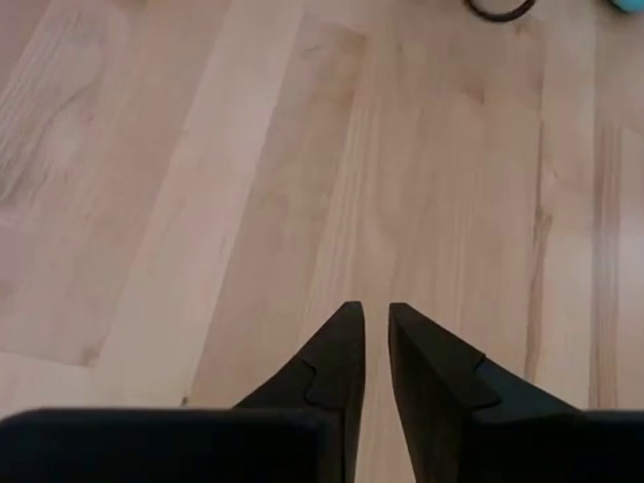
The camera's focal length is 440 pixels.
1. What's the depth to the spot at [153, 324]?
~22.4 centimeters
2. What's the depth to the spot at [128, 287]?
~22.7 centimeters
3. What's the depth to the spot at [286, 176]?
~26.2 centimeters
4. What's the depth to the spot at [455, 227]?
~27.6 centimeters
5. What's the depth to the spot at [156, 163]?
~24.8 centimeters
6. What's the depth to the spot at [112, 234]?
~23.3 centimeters
